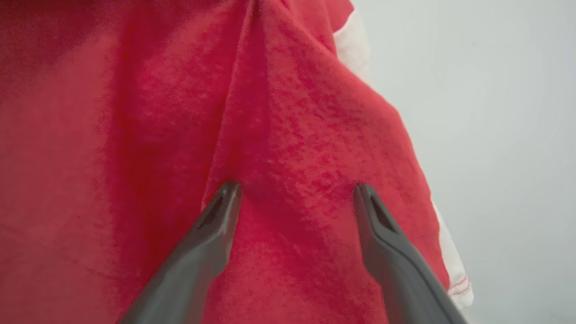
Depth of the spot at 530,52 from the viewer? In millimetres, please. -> Roughly 421 mm.
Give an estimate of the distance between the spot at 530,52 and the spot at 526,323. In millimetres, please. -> Roughly 513 mm.
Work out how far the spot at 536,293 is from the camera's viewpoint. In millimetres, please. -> Roughly 504 mm.
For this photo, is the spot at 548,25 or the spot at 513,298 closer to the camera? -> The spot at 548,25.
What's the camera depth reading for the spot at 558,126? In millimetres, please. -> Roughly 421 mm.
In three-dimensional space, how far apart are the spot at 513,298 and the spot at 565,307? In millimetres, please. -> Roughly 89 mm.
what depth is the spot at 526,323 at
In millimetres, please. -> Roughly 522 mm.
